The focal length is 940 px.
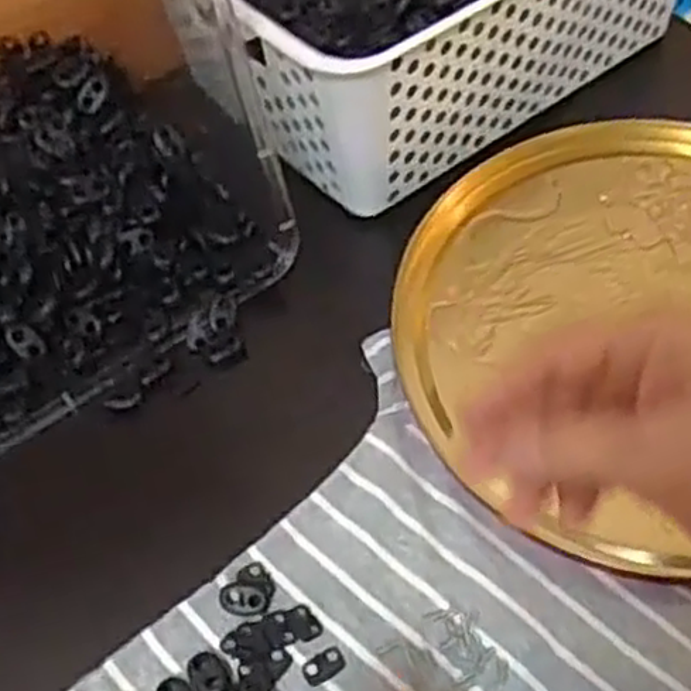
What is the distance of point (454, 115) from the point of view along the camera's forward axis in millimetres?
547

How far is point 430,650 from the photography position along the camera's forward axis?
399 mm

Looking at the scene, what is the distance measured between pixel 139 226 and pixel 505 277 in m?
0.198

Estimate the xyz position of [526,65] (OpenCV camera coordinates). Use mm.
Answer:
(105, -156, 557)

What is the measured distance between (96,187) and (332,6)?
15.8cm

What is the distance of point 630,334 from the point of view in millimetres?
302

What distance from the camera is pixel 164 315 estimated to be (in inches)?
20.47

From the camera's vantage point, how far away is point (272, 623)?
41.5 centimetres

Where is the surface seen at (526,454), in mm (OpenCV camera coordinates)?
(62, 37, 316)

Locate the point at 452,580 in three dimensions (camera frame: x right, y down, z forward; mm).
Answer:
(49, 107, 419)

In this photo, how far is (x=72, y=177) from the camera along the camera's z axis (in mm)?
544

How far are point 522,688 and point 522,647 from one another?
0.018 meters

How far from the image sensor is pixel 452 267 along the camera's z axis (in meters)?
0.527

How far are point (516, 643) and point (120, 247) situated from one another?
0.293 metres

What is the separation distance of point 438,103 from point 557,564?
0.852 ft

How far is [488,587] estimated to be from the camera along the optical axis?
0.413 meters

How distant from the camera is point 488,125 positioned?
57.6cm

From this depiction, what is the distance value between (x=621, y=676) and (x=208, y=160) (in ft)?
1.155
